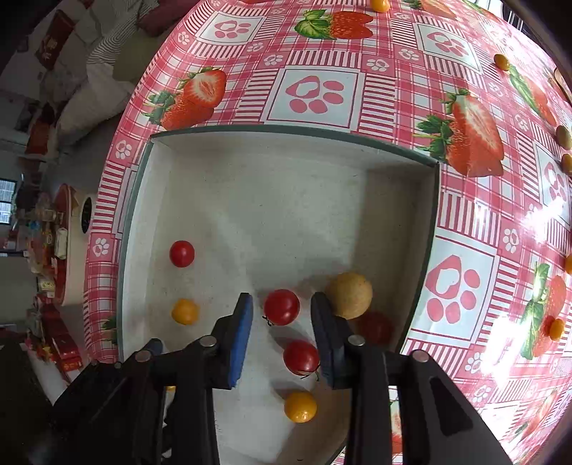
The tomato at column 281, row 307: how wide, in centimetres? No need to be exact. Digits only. 2
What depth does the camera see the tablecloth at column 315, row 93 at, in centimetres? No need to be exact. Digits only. 15
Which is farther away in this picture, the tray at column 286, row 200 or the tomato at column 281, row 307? tray
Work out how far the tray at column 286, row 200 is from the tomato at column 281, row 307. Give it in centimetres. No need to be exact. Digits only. 7
